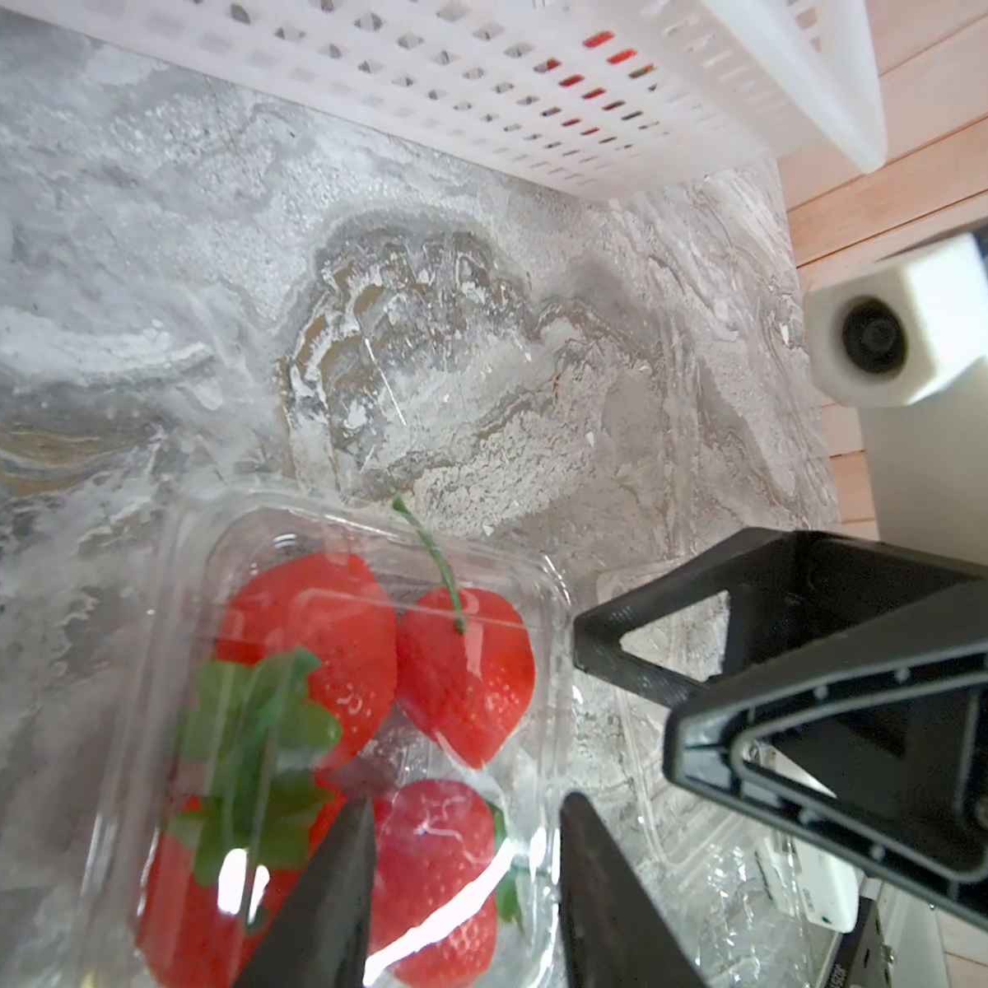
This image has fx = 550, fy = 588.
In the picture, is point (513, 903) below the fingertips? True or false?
True.
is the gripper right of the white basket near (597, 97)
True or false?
False.
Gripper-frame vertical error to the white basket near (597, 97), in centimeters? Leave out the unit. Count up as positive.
11.3
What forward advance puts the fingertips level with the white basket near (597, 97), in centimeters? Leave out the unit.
11.9
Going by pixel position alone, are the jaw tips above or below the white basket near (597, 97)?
Below.
